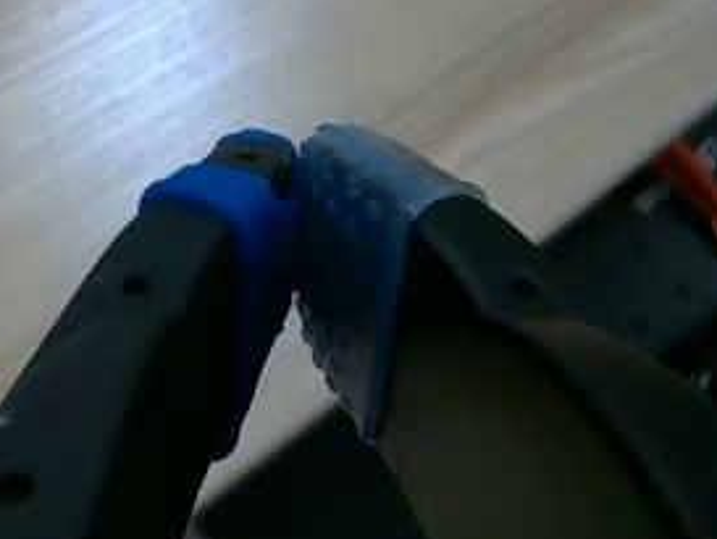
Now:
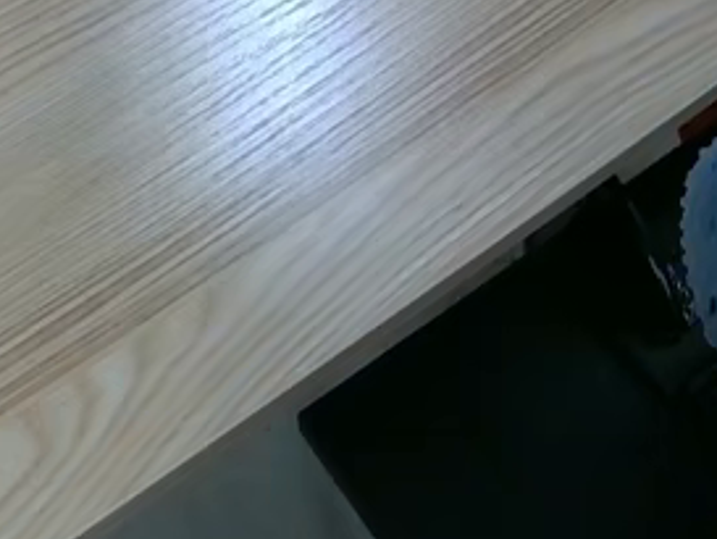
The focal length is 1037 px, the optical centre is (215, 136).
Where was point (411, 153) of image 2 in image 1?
hidden
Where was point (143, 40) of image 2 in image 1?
[20, 110]
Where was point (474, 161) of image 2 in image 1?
hidden
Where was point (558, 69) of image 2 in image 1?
[466, 151]
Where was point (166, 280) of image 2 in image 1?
hidden
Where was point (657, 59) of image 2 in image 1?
[566, 142]
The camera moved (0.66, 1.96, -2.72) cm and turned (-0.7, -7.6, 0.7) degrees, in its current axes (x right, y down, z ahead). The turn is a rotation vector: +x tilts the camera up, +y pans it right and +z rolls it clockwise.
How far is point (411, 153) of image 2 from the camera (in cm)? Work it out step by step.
In image 1: hidden, so can't triangulate
Depth by eye ~ 29.5 cm
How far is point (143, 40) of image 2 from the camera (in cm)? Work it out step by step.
In image 1: (20, 110)
Lens distortion: small
Corrected for the turn = (20, 110) rotated by (0.7, 7.6, -0.7) degrees = (159, 99)
Shift in y = 99 - 40 = 59 px
Pixels from centre = 99 - 136 = -37 px
Depth = (focal length * move down - pixels from centre * move ahead) / shift = (1037 * 1.96 - (-37) * (-2.72)) / 59 = (2032.52 - 100.64) / 59 = 1931.88 / 59 = 32.7 cm
